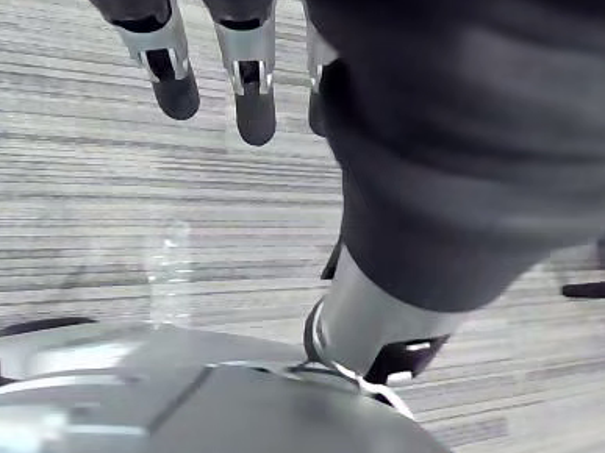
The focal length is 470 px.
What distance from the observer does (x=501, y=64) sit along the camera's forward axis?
0.060 m

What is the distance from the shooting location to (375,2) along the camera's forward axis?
63mm

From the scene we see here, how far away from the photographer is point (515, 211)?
0.250 ft

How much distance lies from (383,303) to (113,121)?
514 mm

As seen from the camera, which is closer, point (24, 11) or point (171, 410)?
point (171, 410)

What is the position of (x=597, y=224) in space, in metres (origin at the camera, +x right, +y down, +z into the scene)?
(0.050, 0.000, 0.079)

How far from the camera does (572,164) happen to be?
68 millimetres

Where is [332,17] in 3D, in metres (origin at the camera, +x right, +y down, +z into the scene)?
(0.004, -0.031, 0.069)

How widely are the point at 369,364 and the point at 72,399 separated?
90mm

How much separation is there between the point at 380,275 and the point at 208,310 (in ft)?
1.596

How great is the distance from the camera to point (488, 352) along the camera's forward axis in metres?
0.728

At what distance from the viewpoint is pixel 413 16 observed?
61 millimetres

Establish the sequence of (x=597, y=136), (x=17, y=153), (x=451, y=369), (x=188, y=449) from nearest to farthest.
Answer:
(x=597, y=136)
(x=188, y=449)
(x=17, y=153)
(x=451, y=369)

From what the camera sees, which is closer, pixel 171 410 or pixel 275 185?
pixel 171 410

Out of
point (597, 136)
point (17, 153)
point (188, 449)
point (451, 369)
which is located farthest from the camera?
point (451, 369)

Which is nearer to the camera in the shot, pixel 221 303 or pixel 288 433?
pixel 288 433

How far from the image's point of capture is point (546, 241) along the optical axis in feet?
0.270

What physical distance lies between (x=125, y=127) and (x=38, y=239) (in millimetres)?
153

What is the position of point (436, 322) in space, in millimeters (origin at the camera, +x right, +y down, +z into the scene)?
(31, 22, 110)

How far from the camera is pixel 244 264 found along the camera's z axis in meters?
0.584

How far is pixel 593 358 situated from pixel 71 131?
86.6 centimetres

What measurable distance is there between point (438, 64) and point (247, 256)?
53.4 cm

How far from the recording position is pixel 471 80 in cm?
6.3
